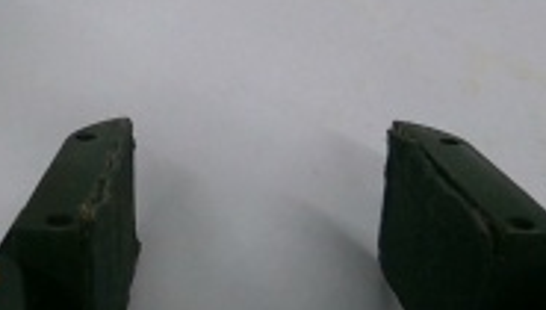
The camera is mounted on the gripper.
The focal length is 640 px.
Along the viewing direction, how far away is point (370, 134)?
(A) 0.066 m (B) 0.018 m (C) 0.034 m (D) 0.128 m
(D) 0.128 m
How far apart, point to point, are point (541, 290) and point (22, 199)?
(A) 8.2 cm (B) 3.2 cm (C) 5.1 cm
(A) 8.2 cm
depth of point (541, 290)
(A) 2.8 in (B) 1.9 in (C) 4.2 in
(A) 2.8 in
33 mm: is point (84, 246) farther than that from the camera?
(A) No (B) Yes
(B) Yes
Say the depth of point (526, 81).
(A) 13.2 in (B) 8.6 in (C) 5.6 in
(C) 5.6 in
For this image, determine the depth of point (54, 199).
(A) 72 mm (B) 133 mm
(A) 72 mm
